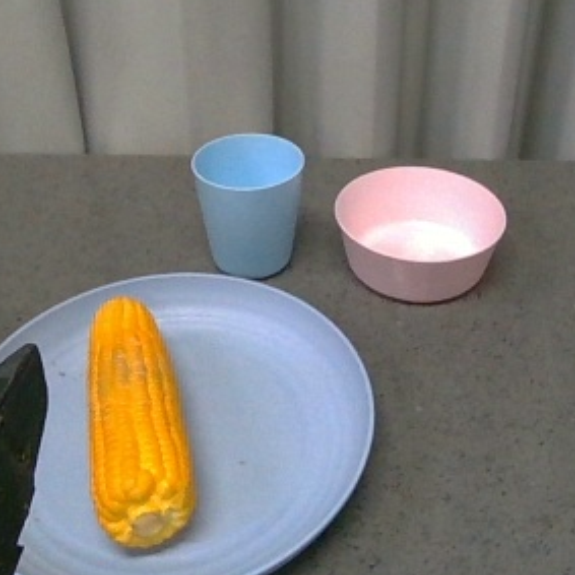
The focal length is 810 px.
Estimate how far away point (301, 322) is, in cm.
49.8
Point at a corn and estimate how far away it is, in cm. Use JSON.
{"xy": [141, 468], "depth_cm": 37.1}
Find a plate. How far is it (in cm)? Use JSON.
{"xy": [277, 393], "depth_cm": 47.3}
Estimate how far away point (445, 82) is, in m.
0.731
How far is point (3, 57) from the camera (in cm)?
68.4
